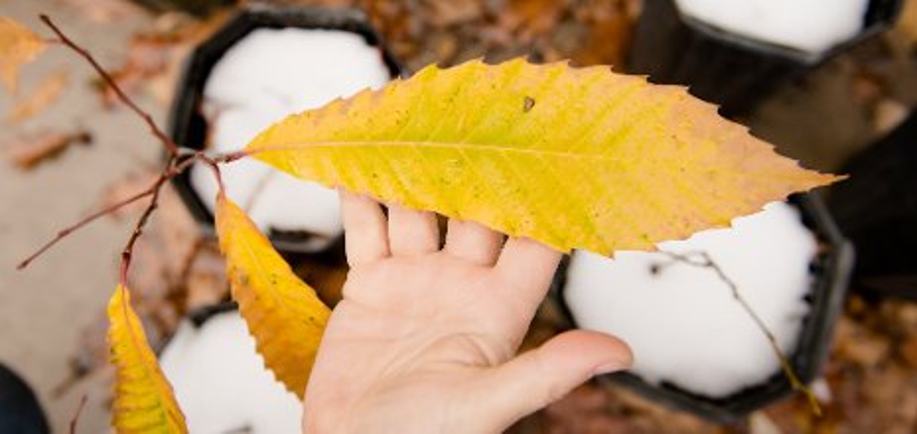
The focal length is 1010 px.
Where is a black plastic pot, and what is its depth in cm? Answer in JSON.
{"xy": [799, 356], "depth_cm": 56.1}
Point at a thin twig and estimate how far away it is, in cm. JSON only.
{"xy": [113, 208], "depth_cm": 42.2}
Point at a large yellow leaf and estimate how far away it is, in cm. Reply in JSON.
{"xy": [541, 154], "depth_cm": 36.1}
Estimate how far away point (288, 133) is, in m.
0.387
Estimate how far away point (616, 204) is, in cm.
35.0
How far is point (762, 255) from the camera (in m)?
0.583
